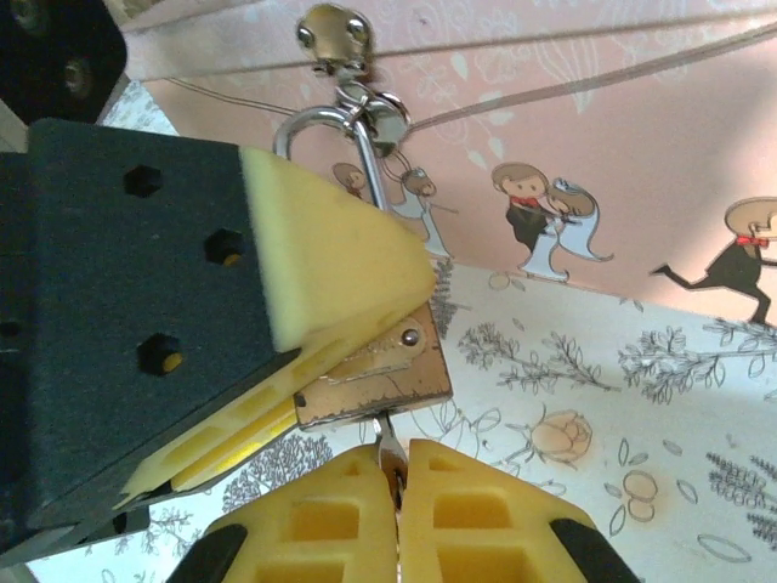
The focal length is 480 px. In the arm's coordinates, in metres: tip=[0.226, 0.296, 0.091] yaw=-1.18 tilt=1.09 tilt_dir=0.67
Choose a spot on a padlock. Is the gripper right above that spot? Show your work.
Padlock: pixel (370, 378)
Where the gripper would land: (398, 471)
Error right in the picture ≈ 0.003 m
Error up in the picture ≈ 0.014 m
Picture right, in the arm's axes = (cos(yaw), sin(yaw)) = (cos(-1.18), sin(-1.18)) = (0.381, -0.925)
Picture up, in the arm's axes = (-sin(yaw), cos(yaw)) = (0.925, 0.381)
Move = error right × picture right + error up × picture up = 0.003 × (0.381, -0.925) + 0.014 × (0.925, 0.381) = (0.014, 0.003) m
New position = tip + move = (0.226, 0.296) + (0.014, 0.003) = (0.240, 0.299) m
Distance to move = √(0.014² + 0.003²) = 0.014 m
Lined up (within 0.02 m)? 0.014 < 0.02, so yes
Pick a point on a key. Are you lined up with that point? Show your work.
Key: pixel (386, 439)
Where the gripper would land: (398, 471)
Error right in the picture ≈ 0.002 m
Error up in the picture ≈ 0.005 m
Picture right, in the arm's axes = (cos(yaw), sin(yaw)) = (cos(-1.18), sin(-1.18)) = (0.381, -0.925)
Picture up, in the arm's axes = (-sin(yaw), cos(yaw)) = (0.925, 0.381)
Move = error right × picture right + error up × picture up = 0.002 × (0.381, -0.925) + 0.005 × (0.925, 0.381) = (0.005, 0.000) m
New position = tip + move = (0.226, 0.296) + (0.005, 0.000) = (0.231, 0.296) m
Distance to move = √(0.005² + 0.000²) = 0.005 m
Lined up (within 0.02 m)? 0.005 < 0.02, so yes
